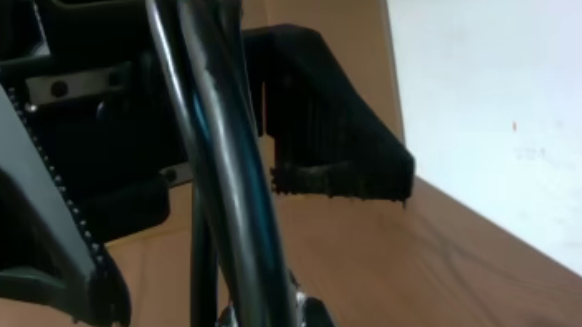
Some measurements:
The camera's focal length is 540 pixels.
Measured from the camera, the closer of pixel [450, 194] and pixel [20, 266] is pixel [20, 266].
Looking at pixel [313, 215] and pixel [32, 118], the one further back is pixel [313, 215].
The camera sees pixel [232, 230] at a depth of 7.7 cm.
Pixel [544, 23] is at a depth of 61.9 cm.
The picture puts pixel [395, 40] at a depth of 100.5 cm.
